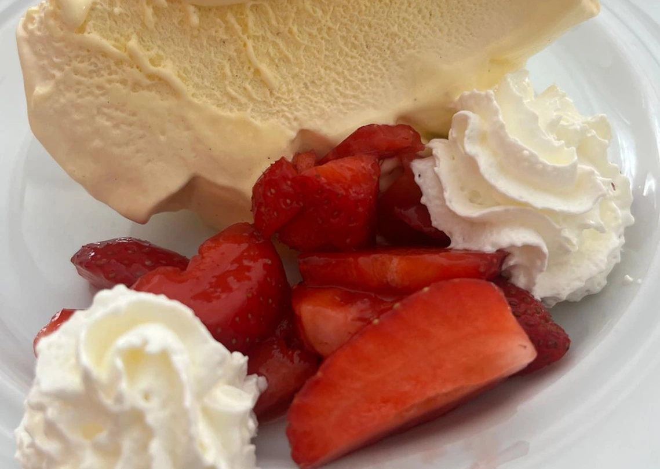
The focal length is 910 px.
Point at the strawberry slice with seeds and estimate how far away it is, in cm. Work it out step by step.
Location: (397, 269)
Edges: (300, 271), (500, 265)
Apparent size = sqrt((500 - 300)^2 + (271 - 265)^2) = 200 px
Physical size: about 3.5 cm
Depth = focal length * physical size / apparent size = 910 * 3.5 / 200 = 15.9 cm
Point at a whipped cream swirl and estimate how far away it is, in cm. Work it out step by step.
Location: (530, 187)
Edges: (456, 102), (605, 282)
Apparent size = sqrt((605 - 456)^2 + (282 - 102)^2) = 234 px
Physical size: about 4.3 cm
Depth = focal length * physical size / apparent size = 910 * 4.3 / 234 = 16.7 cm
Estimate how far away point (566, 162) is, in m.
0.16
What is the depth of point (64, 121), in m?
0.16
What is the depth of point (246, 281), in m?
0.15
